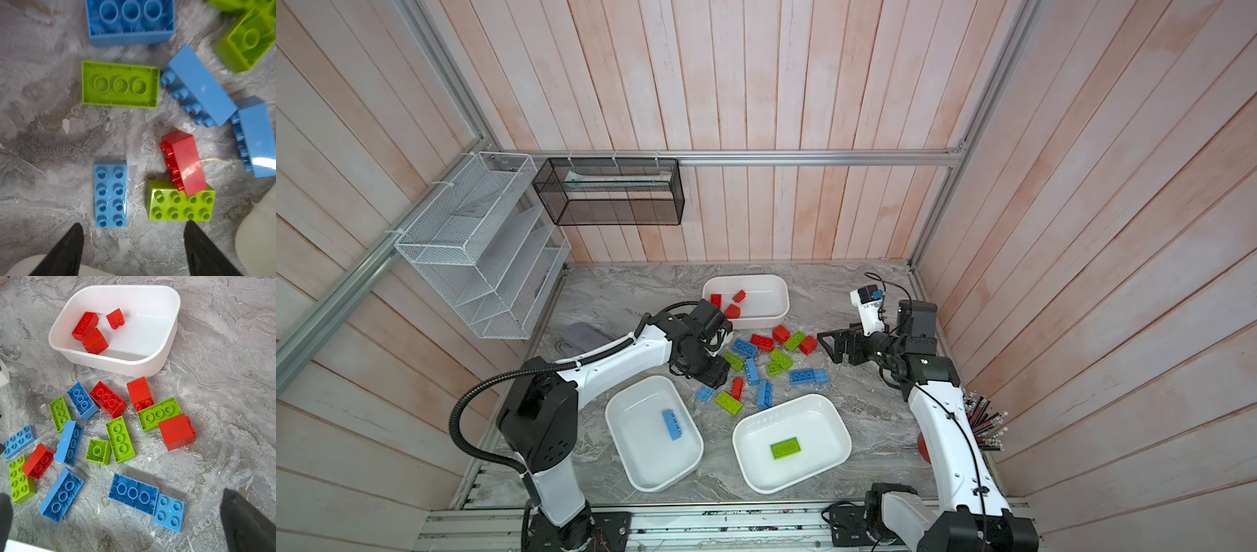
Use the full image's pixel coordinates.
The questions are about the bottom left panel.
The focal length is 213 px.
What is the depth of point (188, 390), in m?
0.345
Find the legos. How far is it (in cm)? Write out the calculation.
Location: (121, 438)
Opposite edges: (113, 420), (126, 460)
Apparent span = √((126 - 113)² + (460 - 420)²) = 42 px
Actual span ≈ 6.4 cm
Distance from the camera = focal length · actual span / apparent span = 213 · 6.4 / 42 = 32.5 cm
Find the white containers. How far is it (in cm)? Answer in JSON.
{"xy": [120, 366], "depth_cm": 35.6}
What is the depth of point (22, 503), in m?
0.351
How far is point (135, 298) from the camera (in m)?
0.427
